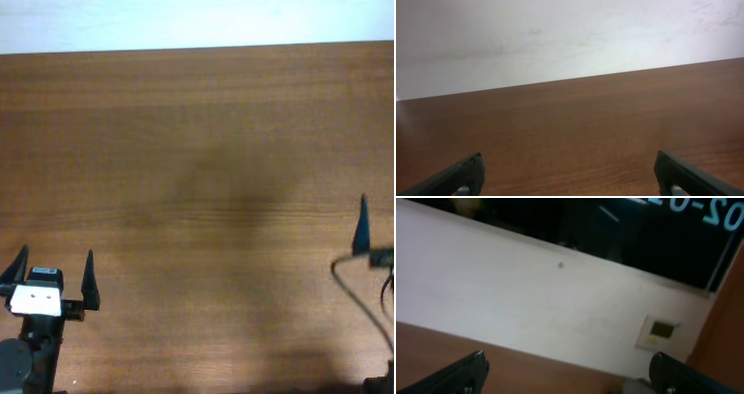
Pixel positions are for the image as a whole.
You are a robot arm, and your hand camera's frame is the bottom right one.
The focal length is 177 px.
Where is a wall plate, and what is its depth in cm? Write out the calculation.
Pixel: (662, 331)
Endpoints: (653, 351), (662, 318)
Size in pixels = √((662 - 653)² + (351 - 318)²) = 34 px
Actual size ≈ 12.9 cm
Distance = focal length · actual size / size in pixels = 177 · 12.9 / 34 = 67.2 cm
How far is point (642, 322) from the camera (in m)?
0.638
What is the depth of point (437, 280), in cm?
57.5
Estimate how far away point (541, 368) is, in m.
0.562
